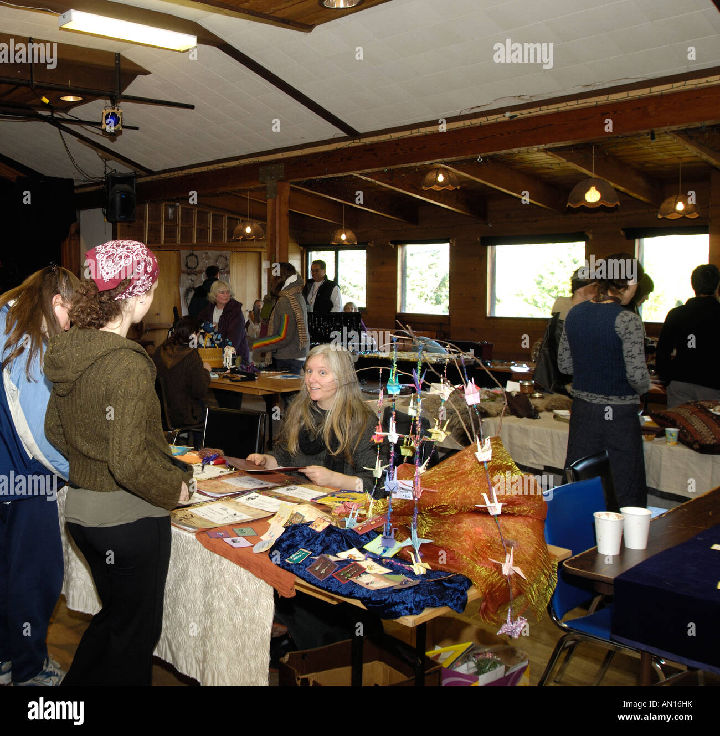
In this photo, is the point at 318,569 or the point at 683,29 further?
the point at 683,29

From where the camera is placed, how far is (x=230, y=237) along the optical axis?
1355 centimetres

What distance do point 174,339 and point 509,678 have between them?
351 centimetres

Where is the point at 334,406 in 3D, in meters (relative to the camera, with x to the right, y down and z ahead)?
(-0.11, 0.16, 2.95)

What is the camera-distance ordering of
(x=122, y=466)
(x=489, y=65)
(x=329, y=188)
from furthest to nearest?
(x=329, y=188), (x=489, y=65), (x=122, y=466)

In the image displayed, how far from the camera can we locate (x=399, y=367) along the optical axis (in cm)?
915

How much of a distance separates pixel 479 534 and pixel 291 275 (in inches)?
179

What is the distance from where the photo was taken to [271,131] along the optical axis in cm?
750

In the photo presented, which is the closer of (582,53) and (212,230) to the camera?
(582,53)

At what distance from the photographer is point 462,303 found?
12328 millimetres

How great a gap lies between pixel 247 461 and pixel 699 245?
8795 mm

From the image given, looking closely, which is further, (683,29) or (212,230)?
(212,230)

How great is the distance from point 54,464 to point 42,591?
1.81 feet

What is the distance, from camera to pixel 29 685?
2477 mm

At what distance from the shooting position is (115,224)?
11.2 meters

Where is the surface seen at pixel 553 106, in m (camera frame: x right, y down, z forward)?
(1.56, -2.12, 5.53)

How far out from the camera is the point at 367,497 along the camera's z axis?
8.57ft

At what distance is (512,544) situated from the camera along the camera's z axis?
1.89 m

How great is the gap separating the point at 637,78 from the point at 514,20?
104 cm

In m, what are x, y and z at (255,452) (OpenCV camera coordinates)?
(-0.53, 0.43, 3.50)

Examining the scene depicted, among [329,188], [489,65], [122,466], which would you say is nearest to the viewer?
[122,466]

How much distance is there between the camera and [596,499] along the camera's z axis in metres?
2.62

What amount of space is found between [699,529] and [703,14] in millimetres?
3487
